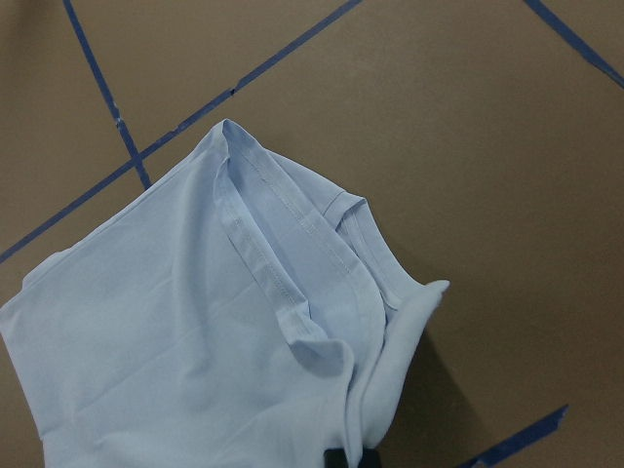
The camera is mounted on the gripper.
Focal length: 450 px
What depth does the camera see point (x=131, y=38) at, in m? A rough figure will do.

It's about 0.54 m away.

Point (x=582, y=412) nearer to the lens than point (x=595, y=52)? Reply YES or NO.

YES.

How far away from the viewer does point (x=576, y=265) sit, in m? A rough figure will do.

Around 0.33 m.

Length of the straight line joining point (x=582, y=412) and point (x=131, y=38), in m? A rough figure will do.

That's roughly 0.59 m.

Give me the range from the camera to point (x=497, y=353). Answer in m. A rough figure will do.

The depth is 0.33 m.

